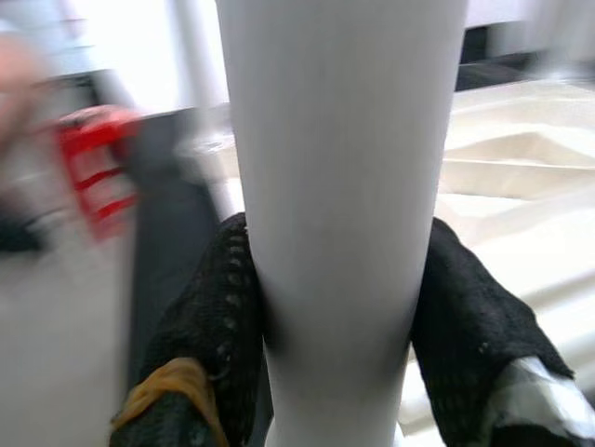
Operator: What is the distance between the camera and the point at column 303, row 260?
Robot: Depth: 0.06 m.
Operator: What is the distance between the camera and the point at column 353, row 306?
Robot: Depth: 0.06 m.
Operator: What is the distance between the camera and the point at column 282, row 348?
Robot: Depth: 0.08 m.
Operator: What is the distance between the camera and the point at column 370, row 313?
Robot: Depth: 0.07 m.
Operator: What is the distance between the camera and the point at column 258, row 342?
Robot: Depth: 0.07 m.
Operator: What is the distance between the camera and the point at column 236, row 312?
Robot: Depth: 0.06 m.
